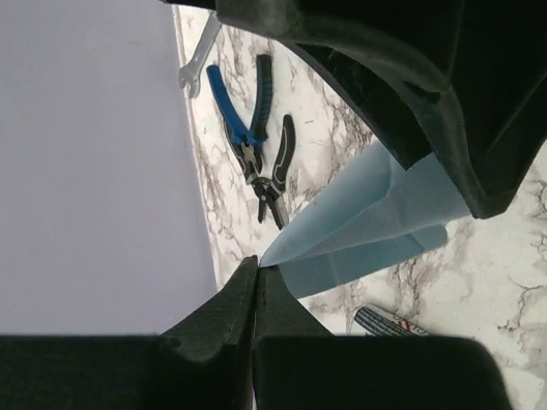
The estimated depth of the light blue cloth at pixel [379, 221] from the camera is 6 inches.
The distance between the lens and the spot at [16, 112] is 19 inches.
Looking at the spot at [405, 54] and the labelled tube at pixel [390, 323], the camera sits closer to the spot at [405, 54].
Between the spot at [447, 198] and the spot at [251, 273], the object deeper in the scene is the spot at [447, 198].
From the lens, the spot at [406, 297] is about 17 inches away.
